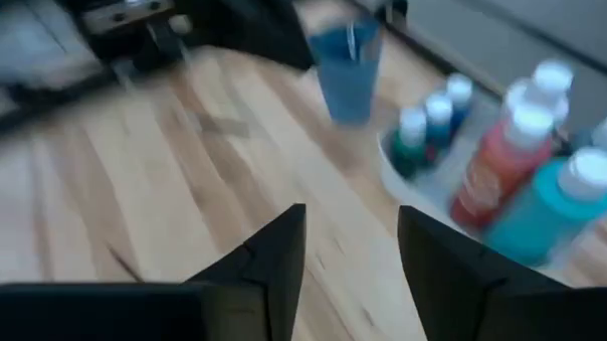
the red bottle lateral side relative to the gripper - Right
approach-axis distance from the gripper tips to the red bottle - 14 centimeters
